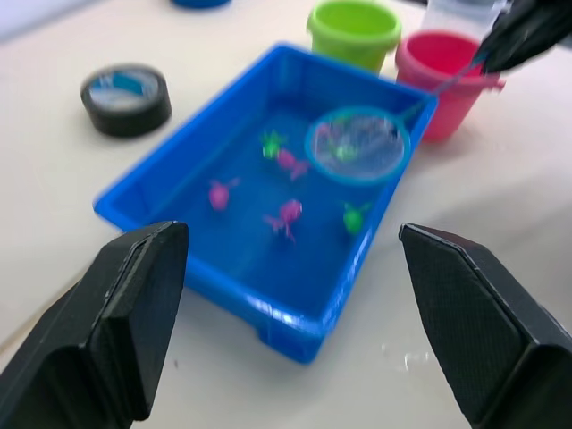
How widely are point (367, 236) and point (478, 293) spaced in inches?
7.24

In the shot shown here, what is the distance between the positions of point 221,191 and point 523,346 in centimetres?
29.6

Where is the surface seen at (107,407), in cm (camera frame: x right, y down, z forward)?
(-2.9, 3.3, 5.8)

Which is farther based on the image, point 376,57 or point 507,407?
point 376,57

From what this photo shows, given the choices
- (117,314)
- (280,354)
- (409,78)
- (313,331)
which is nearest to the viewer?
(117,314)

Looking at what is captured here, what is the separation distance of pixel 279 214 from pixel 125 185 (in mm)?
131

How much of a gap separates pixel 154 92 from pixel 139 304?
40.6 cm

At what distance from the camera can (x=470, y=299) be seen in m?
0.066

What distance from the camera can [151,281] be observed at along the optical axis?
6.6 centimetres

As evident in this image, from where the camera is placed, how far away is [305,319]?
215mm

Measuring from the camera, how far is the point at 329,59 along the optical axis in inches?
15.75

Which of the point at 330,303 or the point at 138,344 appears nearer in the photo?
the point at 138,344

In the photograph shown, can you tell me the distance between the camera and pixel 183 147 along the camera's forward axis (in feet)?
1.027

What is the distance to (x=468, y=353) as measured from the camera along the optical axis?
2.64 inches

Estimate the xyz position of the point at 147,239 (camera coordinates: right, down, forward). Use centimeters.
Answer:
(-2.8, 0.6, 7.4)

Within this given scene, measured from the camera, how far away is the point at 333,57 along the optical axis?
43.2cm

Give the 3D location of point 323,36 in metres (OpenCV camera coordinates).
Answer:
(0.049, -0.210, 0.420)

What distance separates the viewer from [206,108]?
328mm

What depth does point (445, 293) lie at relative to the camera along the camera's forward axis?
7.5 cm

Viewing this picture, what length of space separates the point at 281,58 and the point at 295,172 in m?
0.150

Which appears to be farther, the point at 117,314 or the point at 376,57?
the point at 376,57

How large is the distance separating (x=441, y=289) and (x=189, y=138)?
0.911 ft

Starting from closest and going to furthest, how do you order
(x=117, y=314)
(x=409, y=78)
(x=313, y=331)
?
1. (x=117, y=314)
2. (x=313, y=331)
3. (x=409, y=78)
